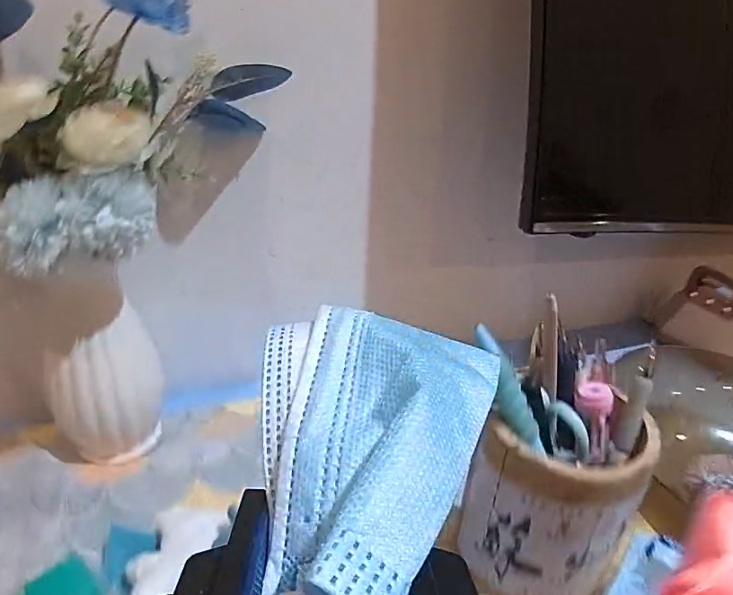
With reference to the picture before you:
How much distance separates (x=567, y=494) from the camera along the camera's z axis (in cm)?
21.6

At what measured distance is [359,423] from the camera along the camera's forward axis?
10.6 centimetres

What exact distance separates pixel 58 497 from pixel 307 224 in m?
0.292

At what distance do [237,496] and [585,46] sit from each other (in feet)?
1.374

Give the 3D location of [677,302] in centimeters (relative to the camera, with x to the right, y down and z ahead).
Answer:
(36.6, -0.3, 57.9)

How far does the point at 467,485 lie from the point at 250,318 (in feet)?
0.877

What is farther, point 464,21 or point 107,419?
point 464,21

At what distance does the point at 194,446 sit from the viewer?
0.398 m

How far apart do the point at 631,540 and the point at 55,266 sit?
36.3cm

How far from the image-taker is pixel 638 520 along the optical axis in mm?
273

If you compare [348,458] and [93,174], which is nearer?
[348,458]

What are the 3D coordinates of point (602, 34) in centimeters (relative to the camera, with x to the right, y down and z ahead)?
(18.7, -21.1, 37.5)

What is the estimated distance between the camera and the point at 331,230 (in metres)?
0.471

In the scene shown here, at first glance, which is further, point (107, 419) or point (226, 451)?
point (226, 451)

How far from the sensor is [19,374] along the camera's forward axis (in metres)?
0.410

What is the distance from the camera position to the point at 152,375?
37.8 centimetres

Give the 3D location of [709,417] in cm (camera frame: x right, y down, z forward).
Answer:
(30.7, 9.6, 41.6)

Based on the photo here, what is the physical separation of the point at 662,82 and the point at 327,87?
0.948ft

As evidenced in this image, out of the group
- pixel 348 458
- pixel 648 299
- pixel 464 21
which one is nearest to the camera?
pixel 348 458

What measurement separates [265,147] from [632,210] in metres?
0.316

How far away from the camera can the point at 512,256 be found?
549 mm

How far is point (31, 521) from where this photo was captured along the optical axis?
0.989 feet

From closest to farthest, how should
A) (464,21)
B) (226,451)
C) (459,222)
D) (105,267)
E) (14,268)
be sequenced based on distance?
(14,268), (105,267), (226,451), (464,21), (459,222)
